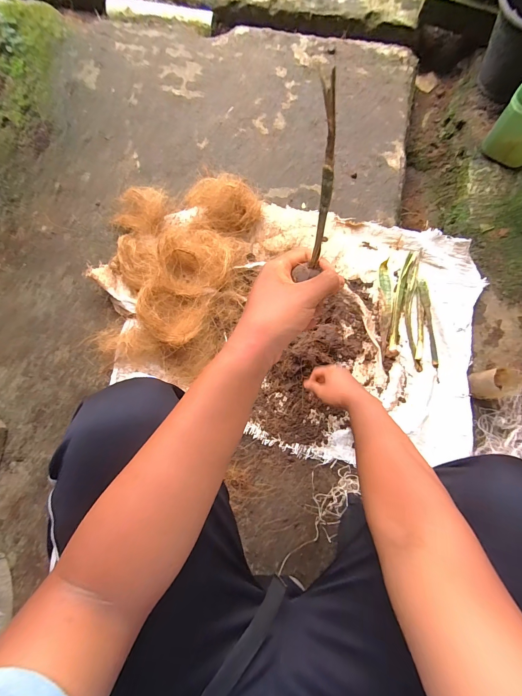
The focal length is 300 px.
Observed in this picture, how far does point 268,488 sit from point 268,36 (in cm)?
147.1

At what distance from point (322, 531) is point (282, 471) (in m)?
0.155

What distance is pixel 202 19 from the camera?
1.116m

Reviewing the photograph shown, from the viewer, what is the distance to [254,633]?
362mm

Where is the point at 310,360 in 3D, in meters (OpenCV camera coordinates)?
(0.116, 0.030, 0.706)

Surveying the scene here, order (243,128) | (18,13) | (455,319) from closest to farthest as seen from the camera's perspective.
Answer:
(455,319), (243,128), (18,13)

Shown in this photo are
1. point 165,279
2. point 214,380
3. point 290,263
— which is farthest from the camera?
point 165,279

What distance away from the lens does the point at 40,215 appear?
88.6cm

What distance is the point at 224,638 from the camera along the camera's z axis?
1.158 ft

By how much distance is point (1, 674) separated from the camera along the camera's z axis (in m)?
0.180

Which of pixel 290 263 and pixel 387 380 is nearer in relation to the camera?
pixel 290 263

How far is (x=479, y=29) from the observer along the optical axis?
1109mm

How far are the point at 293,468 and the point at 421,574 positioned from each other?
46.9 cm

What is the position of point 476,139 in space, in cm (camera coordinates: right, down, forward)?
(69.6, -67.4, 97.8)

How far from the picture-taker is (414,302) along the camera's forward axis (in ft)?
2.659

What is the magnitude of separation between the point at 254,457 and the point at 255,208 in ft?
2.146

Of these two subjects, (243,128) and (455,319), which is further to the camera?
(243,128)

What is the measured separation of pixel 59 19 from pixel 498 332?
180.9 centimetres

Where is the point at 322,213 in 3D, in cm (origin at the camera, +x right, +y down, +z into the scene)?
(5.7, -12.3, 27.6)

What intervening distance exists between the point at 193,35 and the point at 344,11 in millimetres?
553

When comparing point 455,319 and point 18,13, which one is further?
point 18,13

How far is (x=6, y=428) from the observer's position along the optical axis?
0.719m

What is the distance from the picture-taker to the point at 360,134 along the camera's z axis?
93.0 cm
